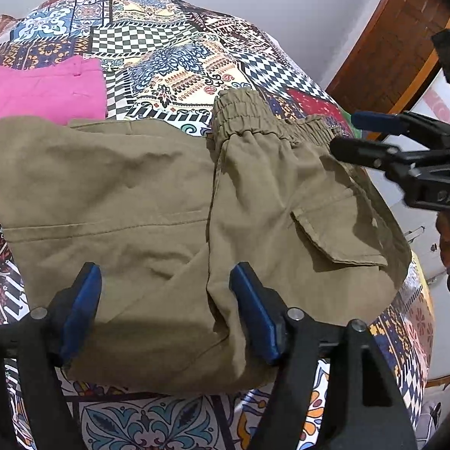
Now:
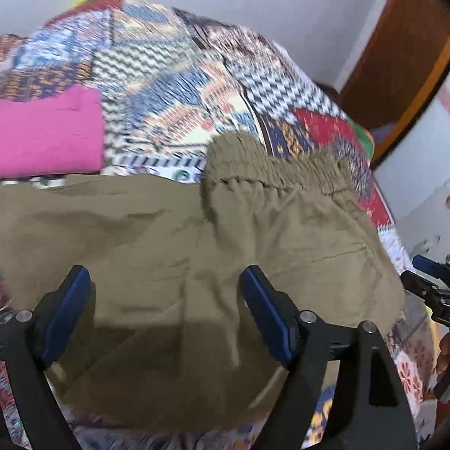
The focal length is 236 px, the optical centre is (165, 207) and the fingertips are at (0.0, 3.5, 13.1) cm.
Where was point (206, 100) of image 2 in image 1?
[207, 69]
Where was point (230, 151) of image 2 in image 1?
[242, 106]
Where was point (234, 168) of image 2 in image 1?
[248, 121]
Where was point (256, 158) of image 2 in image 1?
[266, 114]
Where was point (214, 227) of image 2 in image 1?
[230, 176]
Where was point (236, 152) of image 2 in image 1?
[247, 106]
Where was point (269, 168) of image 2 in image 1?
[278, 124]
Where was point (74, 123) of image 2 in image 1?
[75, 86]
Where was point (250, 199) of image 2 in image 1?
[268, 150]
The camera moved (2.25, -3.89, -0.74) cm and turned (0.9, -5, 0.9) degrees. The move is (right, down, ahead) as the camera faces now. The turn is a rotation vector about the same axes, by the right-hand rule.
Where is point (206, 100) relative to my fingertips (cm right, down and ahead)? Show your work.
Same point in image 1: (207, 69)
Lens distortion: too large to triangulate
Depth by eye ≈ 25.1 cm
Right of the camera ≈ 4.8 cm
Down from the camera ≈ -12.3 cm
Offset = (right, down, depth) - fingertips = (4.8, -12.3, 25.1) - (0.0, 3.5, 13.1) = (4.8, -15.8, 12.0) cm
Would closing now pinch that exact spot? no
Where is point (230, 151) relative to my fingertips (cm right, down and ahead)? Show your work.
Same point in image 1: (242, 106)
Lens distortion: too large to triangulate
Depth by eye ≈ 16.6 cm
Right of the camera ≈ 4.8 cm
Down from the camera ≈ -4.1 cm
Offset = (right, down, depth) - fingertips = (4.8, -4.1, 16.6) - (0.0, 3.5, 13.1) = (4.8, -7.6, 3.5) cm
Would closing now pinch that exact spot? no
